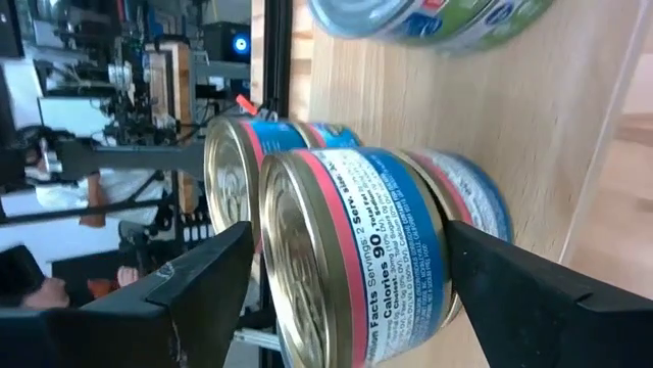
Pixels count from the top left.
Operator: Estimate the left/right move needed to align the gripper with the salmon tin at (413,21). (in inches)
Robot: right: 0.8
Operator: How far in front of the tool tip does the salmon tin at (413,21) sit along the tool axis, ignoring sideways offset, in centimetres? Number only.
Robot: 2.5
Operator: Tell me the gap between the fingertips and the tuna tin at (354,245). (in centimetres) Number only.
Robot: 1.1
